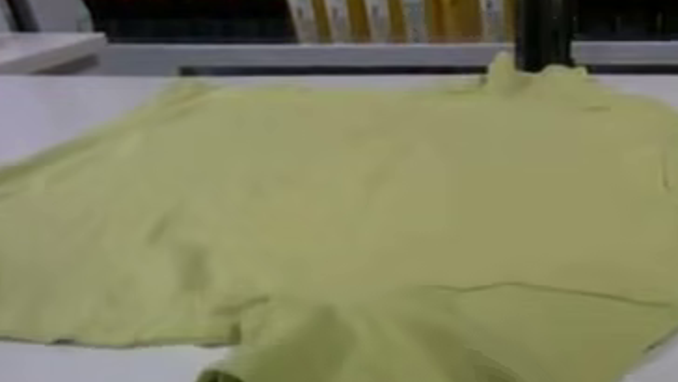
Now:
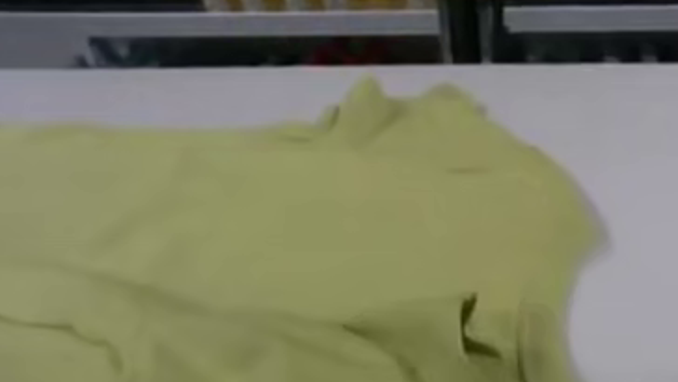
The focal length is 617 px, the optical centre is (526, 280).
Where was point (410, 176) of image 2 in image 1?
[540, 152]
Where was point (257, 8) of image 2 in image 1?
[345, 41]
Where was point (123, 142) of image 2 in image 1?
[278, 127]
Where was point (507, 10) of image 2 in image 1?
[575, 44]
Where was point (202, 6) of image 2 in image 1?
[295, 39]
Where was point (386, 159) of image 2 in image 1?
[515, 140]
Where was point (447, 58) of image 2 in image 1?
hidden
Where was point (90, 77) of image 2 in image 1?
[231, 82]
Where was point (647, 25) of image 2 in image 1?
out of view
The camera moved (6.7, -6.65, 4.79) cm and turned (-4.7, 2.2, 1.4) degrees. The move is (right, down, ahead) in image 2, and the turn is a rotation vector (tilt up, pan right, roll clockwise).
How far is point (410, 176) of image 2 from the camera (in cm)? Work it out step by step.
Same point in image 1: (540, 152)
Lens distortion: small
Corrected for the turn = (540, 152) rotated by (4.7, -2.2, -1.4) degrees = (513, 98)
Parallax in x = 513 − 410 = 103 px
Pixels from centre = 513 − 526 = -13 px
Depth = (focal length × move right − pixels from centre × move ahead) ÷ parallax = (617 × 6.7 − (-13) × 4.79) ÷ 103 = (4133.9 − (-62.27)) ÷ 103 = 4196.17 ÷ 103 = 40.7 cm
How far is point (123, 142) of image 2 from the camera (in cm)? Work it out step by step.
Same point in image 1: (278, 127)
Lens distortion: small
Corrected for the turn = (278, 127) rotated by (4.7, -2.2, -1.4) degrees = (239, 76)
Parallax in x = 239 − 123 = 116 px
Pixels from centre = 239 − 526 = -287 px
Depth = (focal length × move right − pixels from centre × move ahead) ÷ parallax = (617 × 6.7 − (-287) × 4.79) ÷ 116 = (4133.9 − (-1374.73)) ÷ 116 = 5508.63 ÷ 116 = 47.5 cm
